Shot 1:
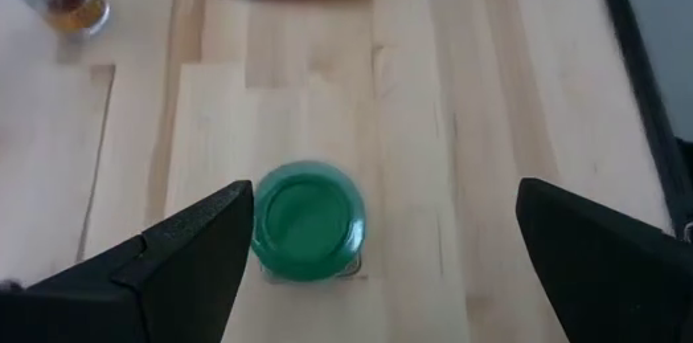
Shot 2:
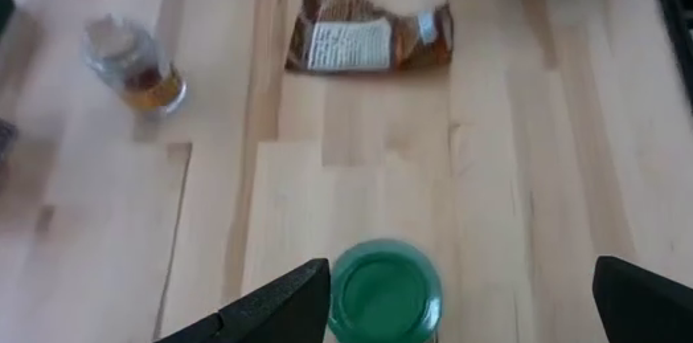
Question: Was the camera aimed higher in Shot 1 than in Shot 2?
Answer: no

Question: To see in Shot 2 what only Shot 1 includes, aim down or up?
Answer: down

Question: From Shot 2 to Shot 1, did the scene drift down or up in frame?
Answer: up

